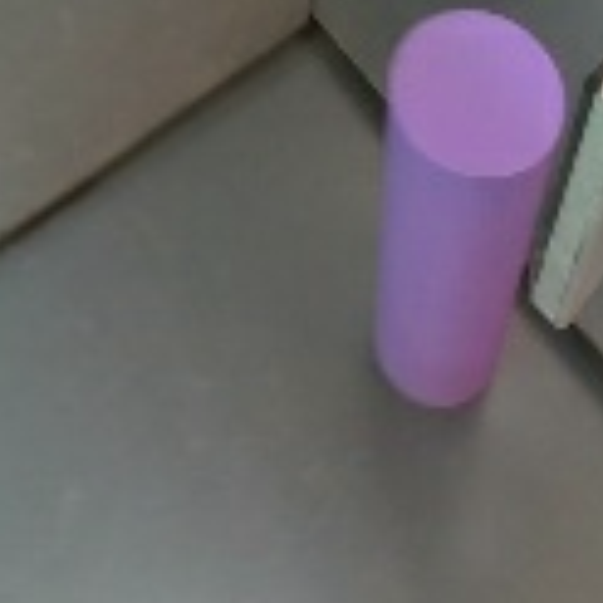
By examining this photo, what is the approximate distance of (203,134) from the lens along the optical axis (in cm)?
34.1

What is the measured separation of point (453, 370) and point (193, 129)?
147 mm

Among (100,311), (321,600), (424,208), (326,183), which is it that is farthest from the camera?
(326,183)

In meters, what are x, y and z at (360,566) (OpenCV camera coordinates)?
(0.020, 0.066, 0.262)

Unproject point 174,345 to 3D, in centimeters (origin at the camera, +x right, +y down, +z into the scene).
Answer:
(-4.8, 1.2, 29.8)

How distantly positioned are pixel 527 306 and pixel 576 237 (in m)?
0.185

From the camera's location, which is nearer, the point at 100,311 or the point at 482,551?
the point at 482,551

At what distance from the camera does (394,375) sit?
0.286m

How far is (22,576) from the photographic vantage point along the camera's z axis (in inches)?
10.36

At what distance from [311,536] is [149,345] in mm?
84

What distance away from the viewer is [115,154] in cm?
32.7

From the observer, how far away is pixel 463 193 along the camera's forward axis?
20.7 centimetres

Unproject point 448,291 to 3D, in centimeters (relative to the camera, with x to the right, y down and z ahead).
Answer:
(4.6, -0.2, 23.7)

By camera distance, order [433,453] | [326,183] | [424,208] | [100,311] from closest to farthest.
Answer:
[424,208], [433,453], [100,311], [326,183]

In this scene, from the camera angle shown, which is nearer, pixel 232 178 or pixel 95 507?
pixel 95 507

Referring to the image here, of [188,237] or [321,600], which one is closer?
[321,600]

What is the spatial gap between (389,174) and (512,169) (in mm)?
39

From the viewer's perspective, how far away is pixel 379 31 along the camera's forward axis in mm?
336

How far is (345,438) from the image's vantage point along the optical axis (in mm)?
281

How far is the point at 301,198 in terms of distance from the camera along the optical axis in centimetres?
32.7

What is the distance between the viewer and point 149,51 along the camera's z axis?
328 millimetres

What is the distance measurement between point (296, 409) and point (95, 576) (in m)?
0.081

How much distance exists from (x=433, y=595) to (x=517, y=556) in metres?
0.031
